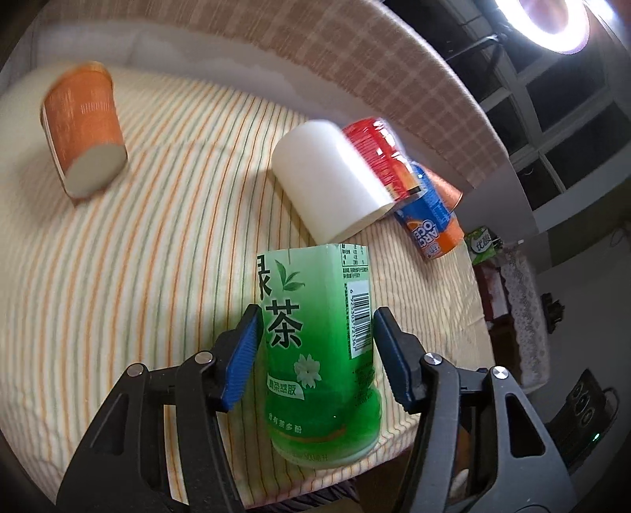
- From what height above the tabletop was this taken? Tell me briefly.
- The camera is at 15.7 cm.
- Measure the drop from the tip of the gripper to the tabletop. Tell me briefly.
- I'd estimate 4.7 cm.
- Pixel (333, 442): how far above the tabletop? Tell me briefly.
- It's 6.2 cm up.
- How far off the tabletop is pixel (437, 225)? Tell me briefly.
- Its height is 4.6 cm.
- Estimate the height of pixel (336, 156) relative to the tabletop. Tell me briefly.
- It's 6.5 cm up.
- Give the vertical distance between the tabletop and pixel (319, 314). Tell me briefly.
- It's 7.3 cm up.
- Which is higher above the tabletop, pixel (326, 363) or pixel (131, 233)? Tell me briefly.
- Pixel (326, 363) is higher.
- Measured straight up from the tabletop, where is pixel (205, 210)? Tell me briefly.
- Its height is 0.0 cm.
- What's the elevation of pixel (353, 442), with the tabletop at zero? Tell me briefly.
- Its height is 6.4 cm.
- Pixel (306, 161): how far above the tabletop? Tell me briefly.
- It's 5.0 cm up.
